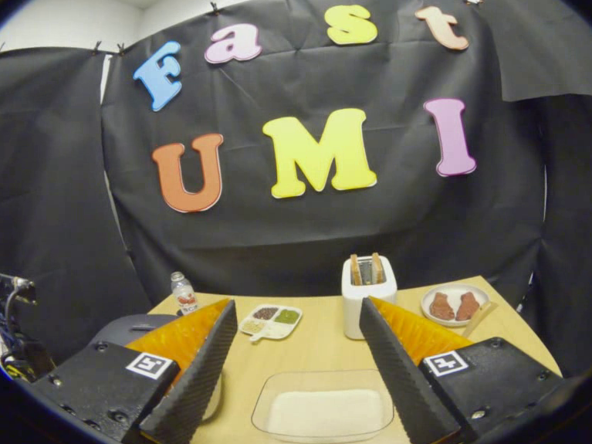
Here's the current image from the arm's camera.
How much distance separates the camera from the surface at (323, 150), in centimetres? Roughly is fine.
83

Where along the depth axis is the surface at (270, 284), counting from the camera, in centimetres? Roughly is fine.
93

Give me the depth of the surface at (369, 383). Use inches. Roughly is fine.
15

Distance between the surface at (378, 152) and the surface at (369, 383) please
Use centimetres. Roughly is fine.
78

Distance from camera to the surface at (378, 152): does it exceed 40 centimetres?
yes

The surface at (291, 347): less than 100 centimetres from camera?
yes

